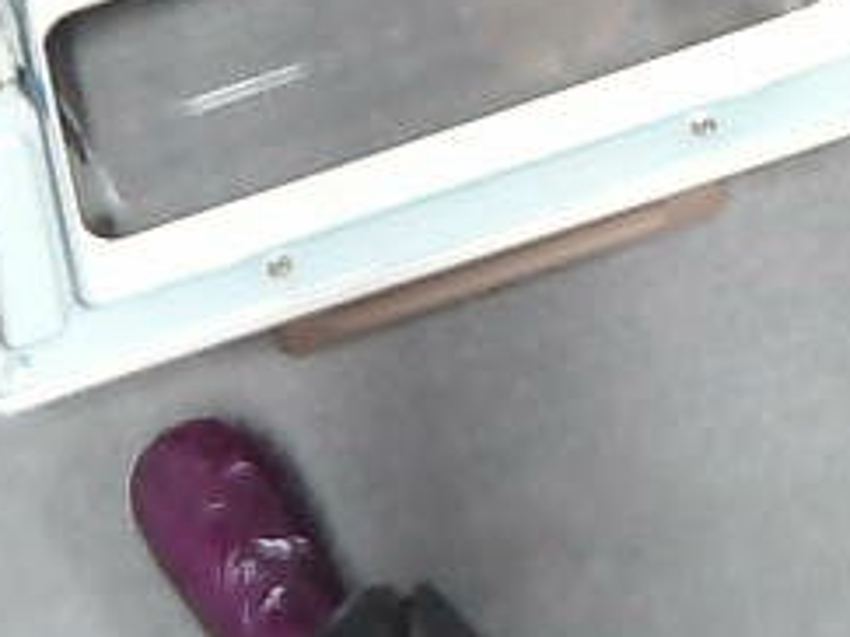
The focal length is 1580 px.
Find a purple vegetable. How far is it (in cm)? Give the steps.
Position in the image: (218, 509)
Edge pixels: (177, 585), (303, 504)
Size in the image = √((303 - 177)² + (585 - 504)²) = 150 px
Real size ≈ 3.9 cm
Depth = focal length · real size / size in the image = 1580 · 3.9 / 150 = 41.1 cm
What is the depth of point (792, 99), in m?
0.428
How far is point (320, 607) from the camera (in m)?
0.408
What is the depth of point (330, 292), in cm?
42.7
